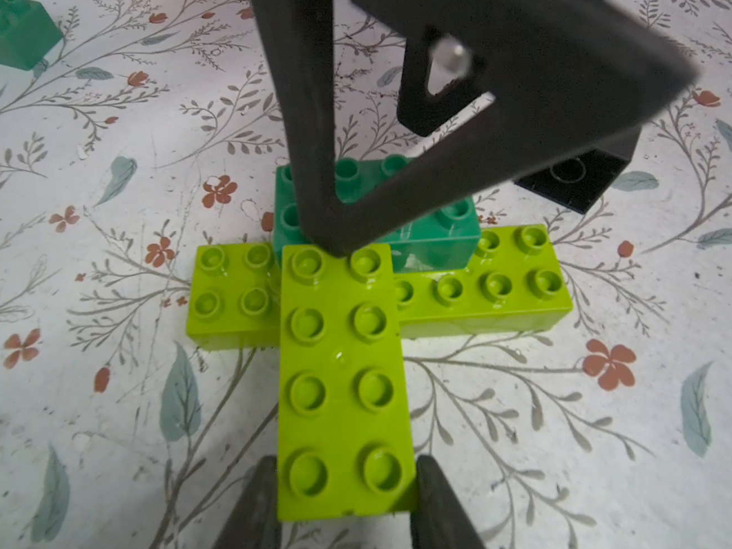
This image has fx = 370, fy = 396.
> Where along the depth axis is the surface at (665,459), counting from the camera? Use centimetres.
12.2
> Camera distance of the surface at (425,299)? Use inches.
4.8
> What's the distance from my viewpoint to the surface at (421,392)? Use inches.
5.0
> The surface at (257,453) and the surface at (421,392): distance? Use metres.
0.056
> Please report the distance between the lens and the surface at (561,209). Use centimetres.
15.9
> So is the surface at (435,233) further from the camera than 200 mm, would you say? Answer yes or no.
no
